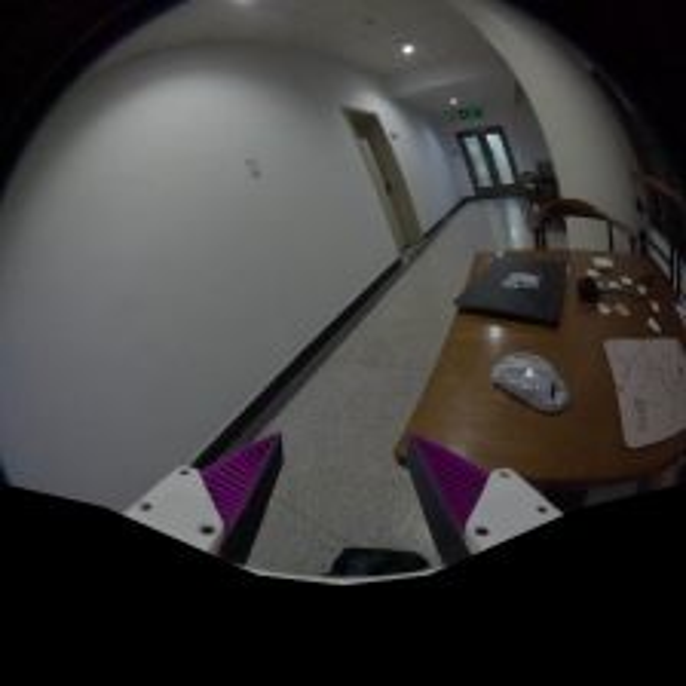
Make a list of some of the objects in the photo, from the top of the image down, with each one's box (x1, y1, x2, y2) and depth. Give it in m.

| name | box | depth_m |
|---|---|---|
| glass double door | [456, 126, 518, 196] | 4.719 |
| beige door | [358, 138, 404, 251] | 3.181 |
| black laptop | [456, 257, 567, 328] | 0.492 |
| white computer mouse | [493, 352, 570, 413] | 0.275 |
| small white piece | [126, 466, 227, 554] | 0.067 |
| small white piece | [466, 469, 560, 554] | 0.069 |

